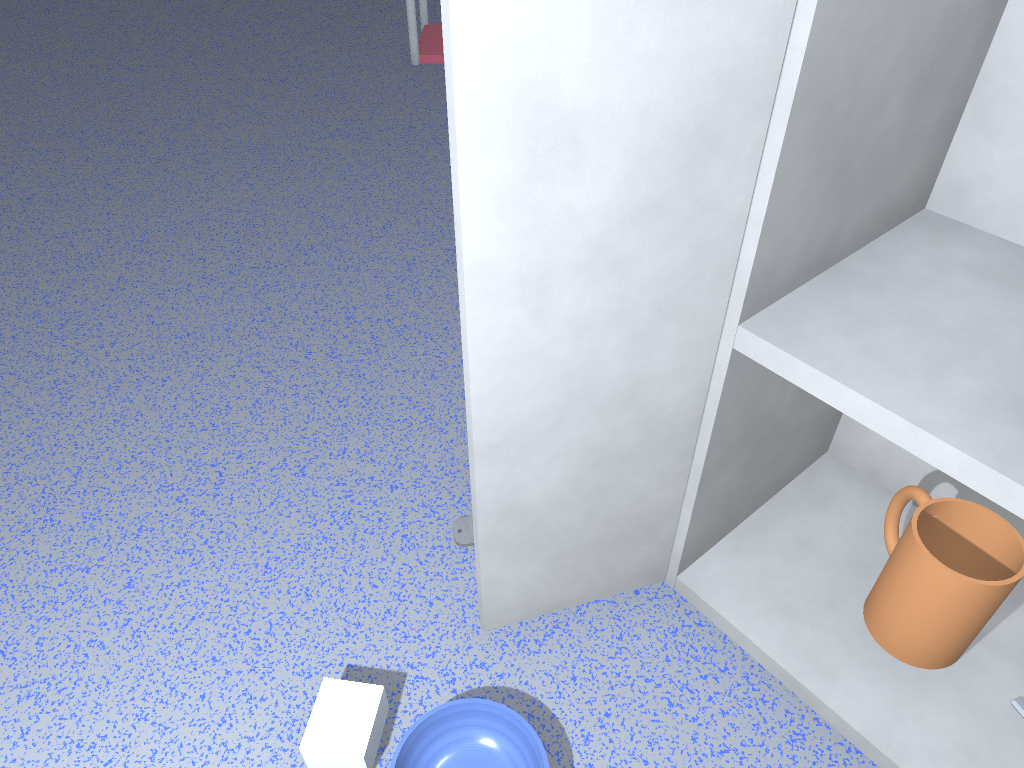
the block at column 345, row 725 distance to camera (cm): 47.0
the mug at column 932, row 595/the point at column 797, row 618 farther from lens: point at column 797, row 618
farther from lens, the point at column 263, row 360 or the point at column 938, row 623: point at column 263, row 360
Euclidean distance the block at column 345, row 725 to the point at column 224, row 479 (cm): 27.7
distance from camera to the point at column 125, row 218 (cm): 101.4
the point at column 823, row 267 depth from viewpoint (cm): 44.4
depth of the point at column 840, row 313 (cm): 41.6
